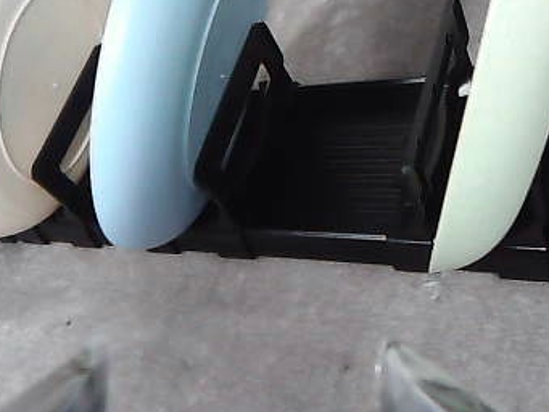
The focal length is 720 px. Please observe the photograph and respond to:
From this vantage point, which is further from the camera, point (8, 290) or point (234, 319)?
point (8, 290)

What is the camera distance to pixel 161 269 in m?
0.442

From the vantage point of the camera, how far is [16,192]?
423 millimetres

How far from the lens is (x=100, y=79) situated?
280 mm

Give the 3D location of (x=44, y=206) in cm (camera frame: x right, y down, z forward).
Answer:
(-14.5, 0.0, 45.3)

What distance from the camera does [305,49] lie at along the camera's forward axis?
0.494 m

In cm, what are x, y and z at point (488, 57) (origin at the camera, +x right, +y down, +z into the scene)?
(5.8, -4.1, 20.3)

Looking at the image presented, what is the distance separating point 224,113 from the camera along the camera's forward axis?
37.6cm

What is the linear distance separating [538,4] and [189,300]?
0.894 feet

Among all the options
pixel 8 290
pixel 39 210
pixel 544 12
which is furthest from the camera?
pixel 8 290

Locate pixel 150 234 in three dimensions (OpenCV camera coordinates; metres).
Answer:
(-0.061, 0.014, 0.352)

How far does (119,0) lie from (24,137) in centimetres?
17.3

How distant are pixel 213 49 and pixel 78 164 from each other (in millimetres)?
164

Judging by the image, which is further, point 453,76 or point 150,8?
point 453,76

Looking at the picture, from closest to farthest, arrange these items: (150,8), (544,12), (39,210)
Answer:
1. (544,12)
2. (150,8)
3. (39,210)

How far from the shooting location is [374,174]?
0.403 m

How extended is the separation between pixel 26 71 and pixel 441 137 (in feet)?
0.764

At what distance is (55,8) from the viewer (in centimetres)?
42.5

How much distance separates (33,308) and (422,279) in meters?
0.260

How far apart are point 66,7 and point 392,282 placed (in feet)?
0.828

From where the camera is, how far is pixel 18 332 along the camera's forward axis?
18.36 inches

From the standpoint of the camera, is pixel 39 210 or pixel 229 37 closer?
pixel 229 37

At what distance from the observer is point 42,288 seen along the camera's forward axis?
1.573 ft
